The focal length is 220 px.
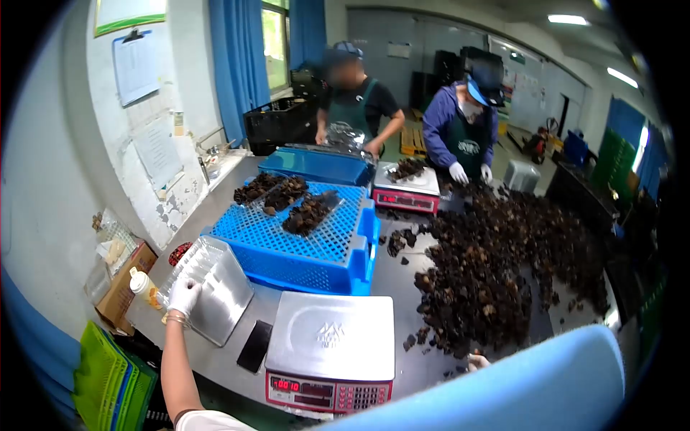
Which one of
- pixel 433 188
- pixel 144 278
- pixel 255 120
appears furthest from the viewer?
pixel 255 120

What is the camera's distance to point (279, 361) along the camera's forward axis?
420 mm

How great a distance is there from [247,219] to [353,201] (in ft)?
1.18

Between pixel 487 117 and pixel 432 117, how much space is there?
34.3cm

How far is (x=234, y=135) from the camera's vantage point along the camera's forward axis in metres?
1.68

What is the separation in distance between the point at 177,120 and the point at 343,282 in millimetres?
1053

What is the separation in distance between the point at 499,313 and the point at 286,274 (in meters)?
0.66

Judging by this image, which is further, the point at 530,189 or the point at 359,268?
the point at 530,189

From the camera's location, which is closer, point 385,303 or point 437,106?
point 385,303

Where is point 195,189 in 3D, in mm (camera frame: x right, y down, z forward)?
(-758, -156, 1005)

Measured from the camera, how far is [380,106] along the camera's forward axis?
1.13 m

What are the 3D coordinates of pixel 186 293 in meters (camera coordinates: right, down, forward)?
(-0.305, 0.152, 0.354)

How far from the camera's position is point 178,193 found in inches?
34.39

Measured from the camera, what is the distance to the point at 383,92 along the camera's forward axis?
1084 millimetres

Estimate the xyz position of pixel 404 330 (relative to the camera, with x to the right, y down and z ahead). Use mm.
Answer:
(195, 320, 556)

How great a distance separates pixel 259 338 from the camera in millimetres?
531

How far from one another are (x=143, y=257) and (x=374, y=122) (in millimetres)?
1421

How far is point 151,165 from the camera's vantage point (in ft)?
2.27

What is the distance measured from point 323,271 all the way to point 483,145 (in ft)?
3.79

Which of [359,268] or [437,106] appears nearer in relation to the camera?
[359,268]

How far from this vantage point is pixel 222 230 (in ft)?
2.17

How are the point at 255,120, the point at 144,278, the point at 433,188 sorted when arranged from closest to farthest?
the point at 144,278
the point at 433,188
the point at 255,120

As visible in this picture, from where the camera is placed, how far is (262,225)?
67.1 centimetres
